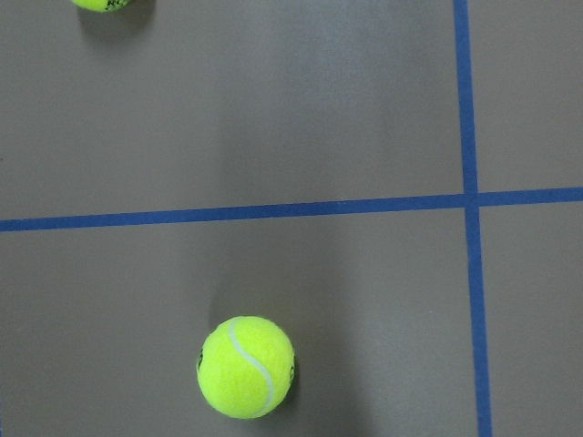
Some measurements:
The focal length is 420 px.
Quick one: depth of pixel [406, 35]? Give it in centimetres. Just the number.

31.3

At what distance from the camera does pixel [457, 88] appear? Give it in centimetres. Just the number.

30.9

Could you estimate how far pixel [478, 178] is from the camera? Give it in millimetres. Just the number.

308

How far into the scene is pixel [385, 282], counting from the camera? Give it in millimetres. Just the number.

318

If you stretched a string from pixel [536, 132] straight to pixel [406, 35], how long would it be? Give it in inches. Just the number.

4.6

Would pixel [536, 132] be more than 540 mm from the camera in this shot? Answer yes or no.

no

